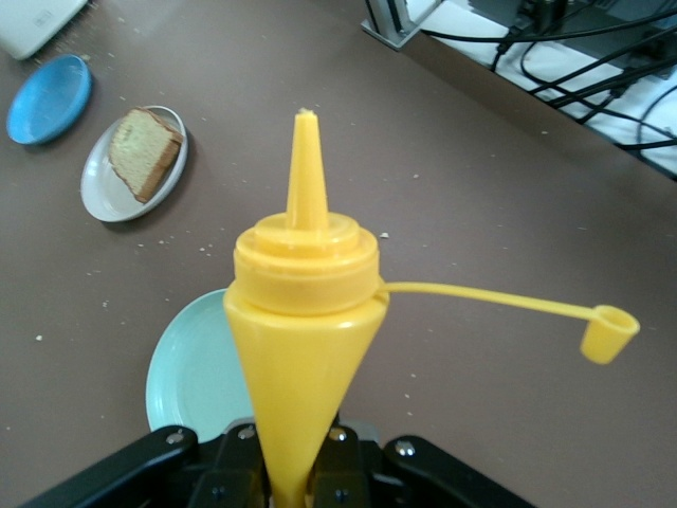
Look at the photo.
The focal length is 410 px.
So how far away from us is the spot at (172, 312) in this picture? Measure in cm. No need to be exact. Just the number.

52

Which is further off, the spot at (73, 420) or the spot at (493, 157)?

spot at (73, 420)

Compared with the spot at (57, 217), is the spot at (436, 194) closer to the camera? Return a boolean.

True

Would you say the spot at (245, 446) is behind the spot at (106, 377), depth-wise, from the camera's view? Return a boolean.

False

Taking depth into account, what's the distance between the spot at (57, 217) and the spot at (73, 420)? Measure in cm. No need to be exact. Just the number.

34

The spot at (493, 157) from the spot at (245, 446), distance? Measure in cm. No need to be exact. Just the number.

41

